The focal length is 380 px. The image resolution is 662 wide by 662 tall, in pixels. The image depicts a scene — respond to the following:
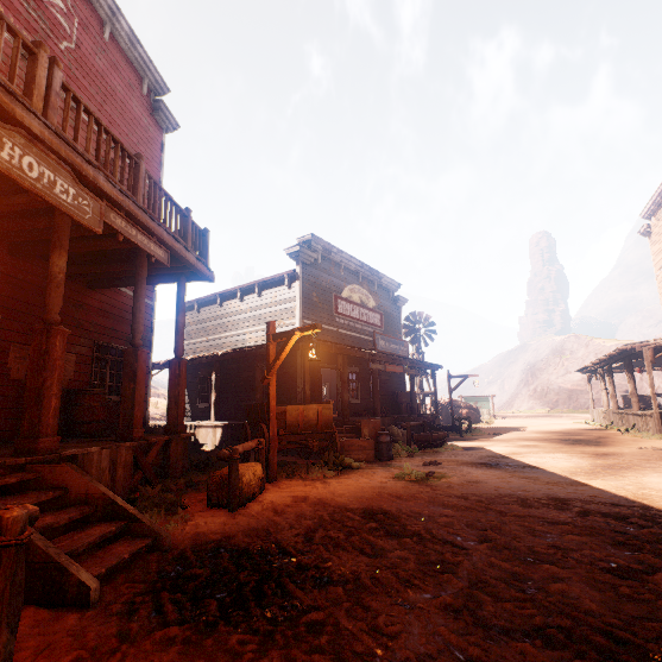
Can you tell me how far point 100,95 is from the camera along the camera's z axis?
34.4ft

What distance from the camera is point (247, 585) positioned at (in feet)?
10.5

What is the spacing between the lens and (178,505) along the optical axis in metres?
5.79

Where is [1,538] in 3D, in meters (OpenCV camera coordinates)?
(-1.85, 1.17, 2.09)

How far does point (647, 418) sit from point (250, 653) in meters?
18.9

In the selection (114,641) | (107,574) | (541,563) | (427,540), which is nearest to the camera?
(114,641)

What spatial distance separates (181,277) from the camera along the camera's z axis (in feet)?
29.6

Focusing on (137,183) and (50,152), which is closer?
(50,152)

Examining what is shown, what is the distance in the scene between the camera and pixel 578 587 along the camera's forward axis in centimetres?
308

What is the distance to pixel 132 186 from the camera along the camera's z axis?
6577 mm

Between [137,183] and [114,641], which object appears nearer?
[114,641]

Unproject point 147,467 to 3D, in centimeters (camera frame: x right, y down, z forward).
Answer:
(-337, 252, 691)

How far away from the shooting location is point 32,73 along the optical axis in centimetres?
454

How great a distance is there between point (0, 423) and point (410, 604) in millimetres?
8066

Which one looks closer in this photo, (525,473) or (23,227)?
(23,227)

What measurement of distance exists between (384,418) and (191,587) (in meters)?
13.8

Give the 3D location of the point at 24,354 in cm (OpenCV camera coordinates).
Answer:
(-625, 49, 764)

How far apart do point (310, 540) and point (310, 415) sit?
437 centimetres

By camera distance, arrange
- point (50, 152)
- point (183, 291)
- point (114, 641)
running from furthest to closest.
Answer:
1. point (183, 291)
2. point (50, 152)
3. point (114, 641)

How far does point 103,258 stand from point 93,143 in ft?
13.3

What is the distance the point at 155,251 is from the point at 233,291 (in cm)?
1146

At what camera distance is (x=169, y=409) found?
329 inches

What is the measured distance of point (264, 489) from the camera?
23.0 feet
